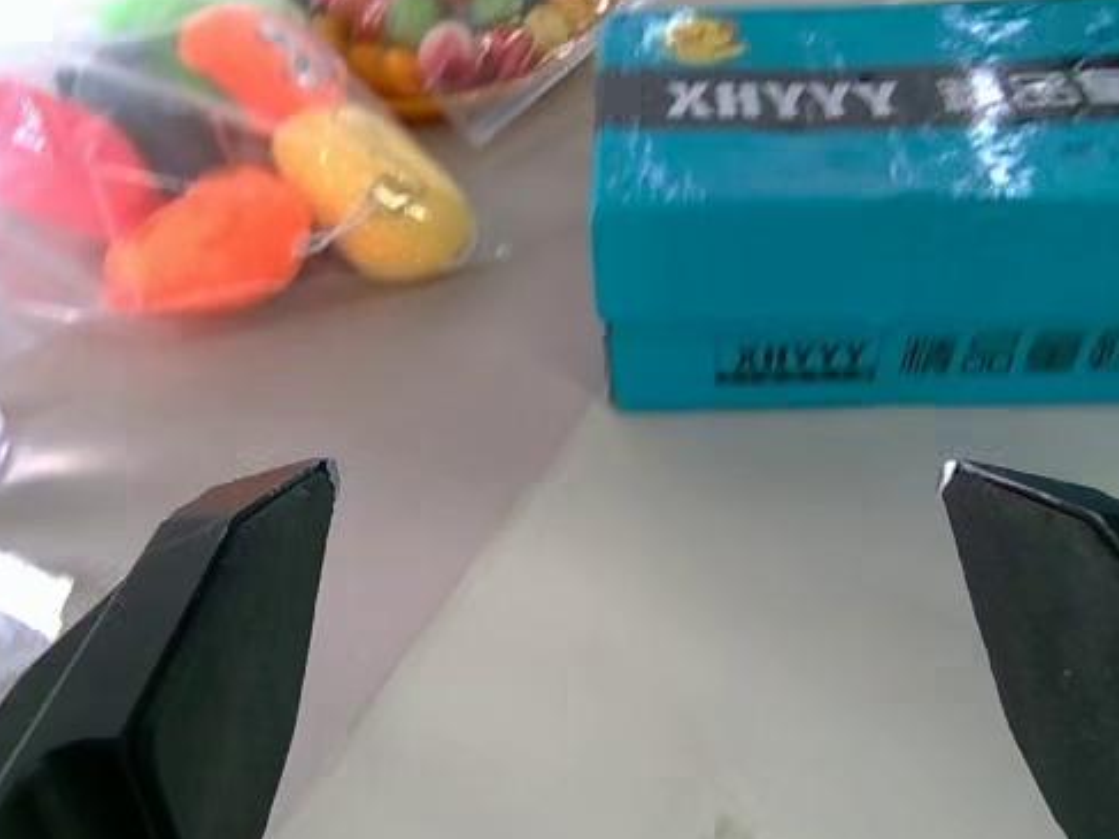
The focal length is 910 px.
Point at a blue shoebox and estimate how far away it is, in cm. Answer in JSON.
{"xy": [1023, 198], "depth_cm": 24.2}
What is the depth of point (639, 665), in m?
0.250
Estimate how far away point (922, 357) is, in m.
0.285
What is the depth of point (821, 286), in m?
0.265
